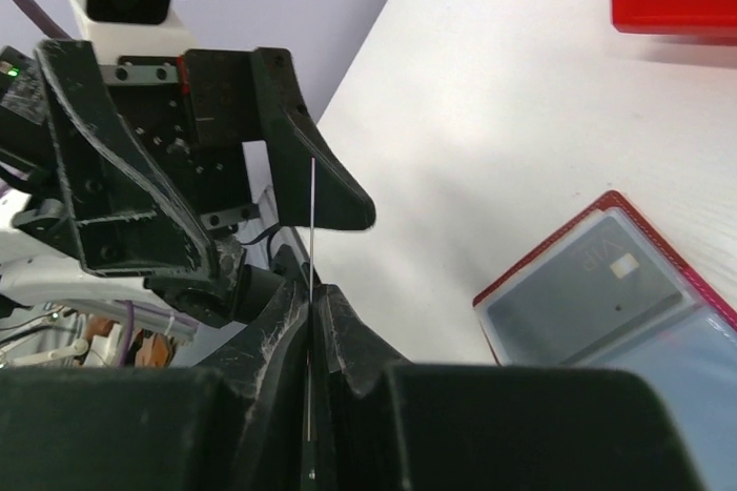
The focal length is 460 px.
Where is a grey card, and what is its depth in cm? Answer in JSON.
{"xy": [598, 290], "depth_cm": 22.2}
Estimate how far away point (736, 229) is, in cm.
18.8
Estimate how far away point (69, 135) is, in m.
0.192
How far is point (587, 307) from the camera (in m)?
0.223
